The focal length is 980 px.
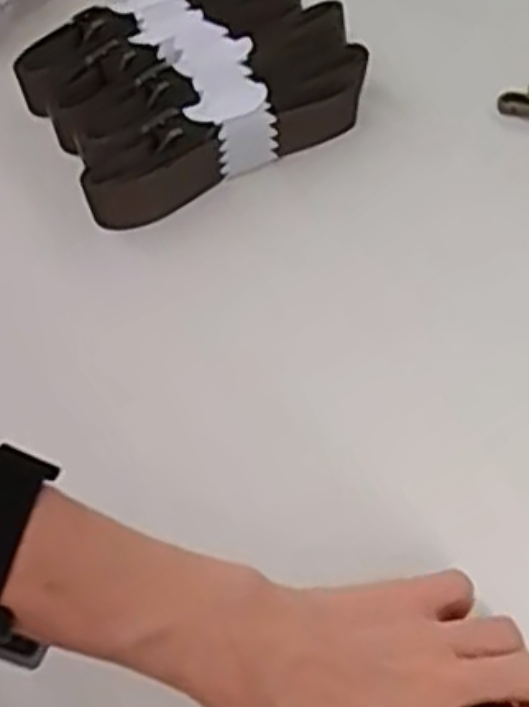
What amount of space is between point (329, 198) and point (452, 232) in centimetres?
8.0

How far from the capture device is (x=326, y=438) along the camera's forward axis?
2.048ft

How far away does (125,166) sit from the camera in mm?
598

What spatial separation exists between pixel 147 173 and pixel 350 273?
137 millimetres

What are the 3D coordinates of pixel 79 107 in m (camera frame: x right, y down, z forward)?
(-0.118, -0.157, 0.637)

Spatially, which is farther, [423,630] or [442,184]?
[442,184]

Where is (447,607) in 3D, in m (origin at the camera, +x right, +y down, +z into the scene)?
(0.073, 0.101, 0.386)

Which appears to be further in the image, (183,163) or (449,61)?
(449,61)

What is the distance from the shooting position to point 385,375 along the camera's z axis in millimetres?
606

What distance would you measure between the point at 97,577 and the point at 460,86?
0.452 m

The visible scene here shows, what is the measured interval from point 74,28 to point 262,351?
0.852 ft

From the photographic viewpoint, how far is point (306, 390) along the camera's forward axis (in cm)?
62.3

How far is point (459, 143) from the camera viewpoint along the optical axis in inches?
25.00

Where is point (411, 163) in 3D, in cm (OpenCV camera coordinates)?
(9.4, -12.1, 63.1)

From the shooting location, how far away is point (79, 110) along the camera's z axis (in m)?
0.636

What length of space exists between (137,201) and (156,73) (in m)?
0.094

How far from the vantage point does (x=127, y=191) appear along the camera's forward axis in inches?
23.42

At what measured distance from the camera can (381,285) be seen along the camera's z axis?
1.985 feet

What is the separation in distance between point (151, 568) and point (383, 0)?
19.77 inches

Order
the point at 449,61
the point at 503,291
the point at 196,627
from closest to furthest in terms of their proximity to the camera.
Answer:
the point at 196,627
the point at 503,291
the point at 449,61

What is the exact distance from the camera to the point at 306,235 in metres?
0.620

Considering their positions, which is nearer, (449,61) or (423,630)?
(423,630)

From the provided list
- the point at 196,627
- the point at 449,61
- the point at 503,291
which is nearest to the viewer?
the point at 196,627
